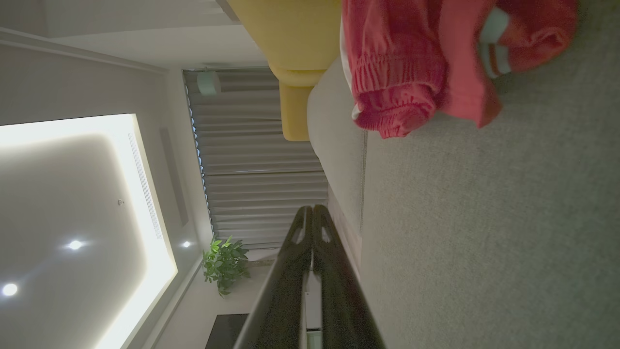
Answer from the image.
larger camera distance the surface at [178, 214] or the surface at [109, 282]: The surface at [178, 214]
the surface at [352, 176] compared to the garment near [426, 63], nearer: The garment near [426, 63]
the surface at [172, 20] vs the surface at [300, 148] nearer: The surface at [172, 20]
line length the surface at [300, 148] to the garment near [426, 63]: 3.8 meters
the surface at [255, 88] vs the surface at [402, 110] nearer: The surface at [402, 110]
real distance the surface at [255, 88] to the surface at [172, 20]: 2.0 meters
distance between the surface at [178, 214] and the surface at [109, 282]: 1.5 meters
